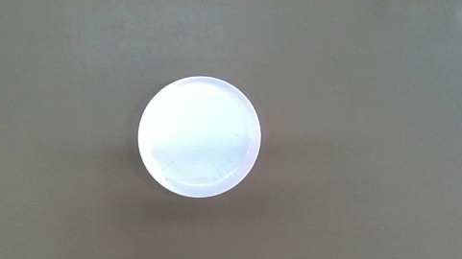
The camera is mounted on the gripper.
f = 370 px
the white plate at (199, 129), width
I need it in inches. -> About 7.2 in.
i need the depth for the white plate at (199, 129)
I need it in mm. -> About 569 mm.
